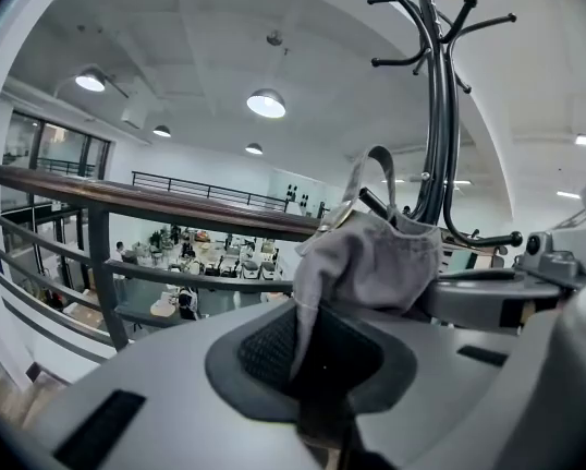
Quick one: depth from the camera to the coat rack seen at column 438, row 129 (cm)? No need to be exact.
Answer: approximately 15 cm
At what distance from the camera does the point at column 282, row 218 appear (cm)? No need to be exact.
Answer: approximately 45 cm
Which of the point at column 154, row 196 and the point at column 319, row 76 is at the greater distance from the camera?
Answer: the point at column 319, row 76
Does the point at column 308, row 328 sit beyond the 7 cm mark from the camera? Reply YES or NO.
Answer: YES
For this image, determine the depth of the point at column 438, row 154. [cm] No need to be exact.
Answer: approximately 16 cm
